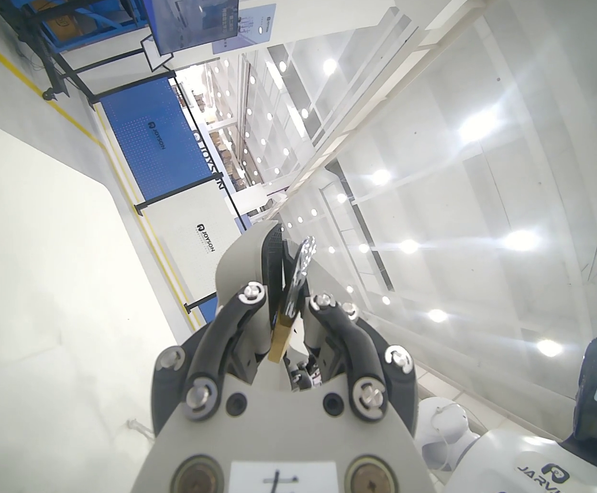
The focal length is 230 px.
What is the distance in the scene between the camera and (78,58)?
6.385ft

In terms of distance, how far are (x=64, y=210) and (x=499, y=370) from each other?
9.335 m

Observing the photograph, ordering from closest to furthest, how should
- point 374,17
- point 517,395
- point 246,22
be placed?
point 246,22, point 374,17, point 517,395

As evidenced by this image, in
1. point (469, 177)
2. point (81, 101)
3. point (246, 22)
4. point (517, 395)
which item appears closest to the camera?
point (81, 101)

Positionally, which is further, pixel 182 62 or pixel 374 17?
pixel 374 17

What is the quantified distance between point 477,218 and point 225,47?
6.166 m

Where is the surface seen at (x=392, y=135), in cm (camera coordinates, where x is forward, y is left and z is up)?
(628.5, -259.0, 306.2)

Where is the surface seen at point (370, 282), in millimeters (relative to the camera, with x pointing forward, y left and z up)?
(9313, -2883, -1436)

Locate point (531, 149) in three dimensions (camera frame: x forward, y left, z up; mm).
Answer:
(4086, -4392, 1819)

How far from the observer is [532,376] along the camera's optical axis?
5.594 m

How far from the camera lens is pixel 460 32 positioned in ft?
12.655

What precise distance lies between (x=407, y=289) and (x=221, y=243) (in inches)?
280.11

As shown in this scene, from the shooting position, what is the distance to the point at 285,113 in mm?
8632

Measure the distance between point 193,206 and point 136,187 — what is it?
72.4 cm

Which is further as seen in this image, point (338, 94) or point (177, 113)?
point (338, 94)

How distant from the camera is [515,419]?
629.0cm

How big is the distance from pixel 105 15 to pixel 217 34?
3.381ft

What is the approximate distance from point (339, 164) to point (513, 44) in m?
5.272

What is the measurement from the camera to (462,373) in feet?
24.339

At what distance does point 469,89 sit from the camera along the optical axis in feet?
14.617

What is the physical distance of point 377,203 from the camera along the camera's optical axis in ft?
25.161

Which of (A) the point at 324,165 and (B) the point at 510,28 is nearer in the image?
(B) the point at 510,28

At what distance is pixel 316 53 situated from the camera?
21.011 ft
